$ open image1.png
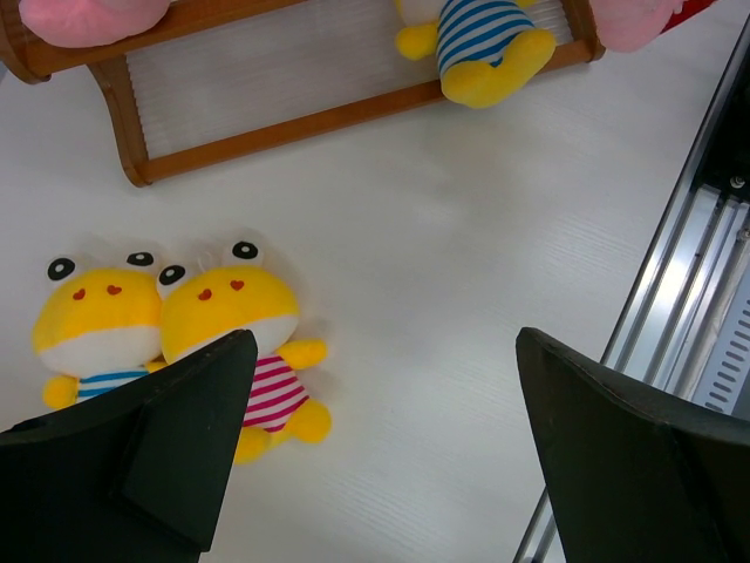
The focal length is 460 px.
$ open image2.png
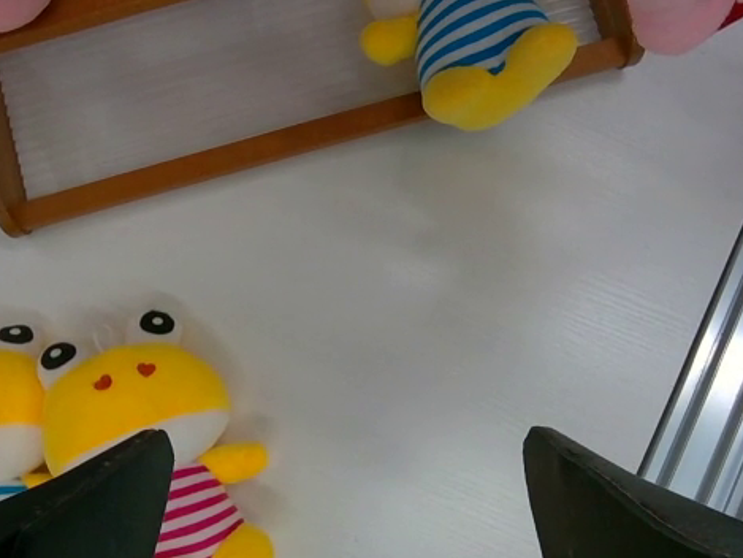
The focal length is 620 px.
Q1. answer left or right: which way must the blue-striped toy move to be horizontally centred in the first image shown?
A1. Left

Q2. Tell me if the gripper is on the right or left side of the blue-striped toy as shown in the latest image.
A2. Left

